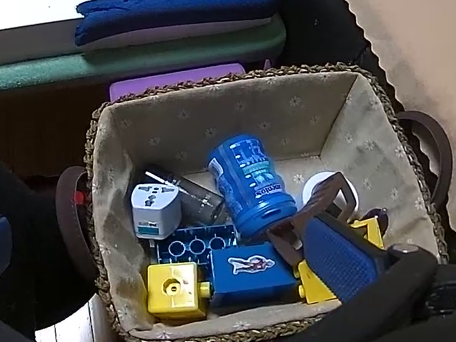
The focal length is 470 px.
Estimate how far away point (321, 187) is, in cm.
32.3
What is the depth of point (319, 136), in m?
0.390
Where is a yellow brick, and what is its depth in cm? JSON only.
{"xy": [175, 288], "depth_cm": 30.9}
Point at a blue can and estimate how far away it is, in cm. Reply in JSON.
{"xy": [250, 183], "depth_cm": 34.0}
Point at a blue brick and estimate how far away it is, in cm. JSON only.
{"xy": [250, 270], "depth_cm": 28.9}
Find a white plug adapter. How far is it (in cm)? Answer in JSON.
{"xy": [154, 206], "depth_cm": 32.9}
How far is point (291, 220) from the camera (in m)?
0.293
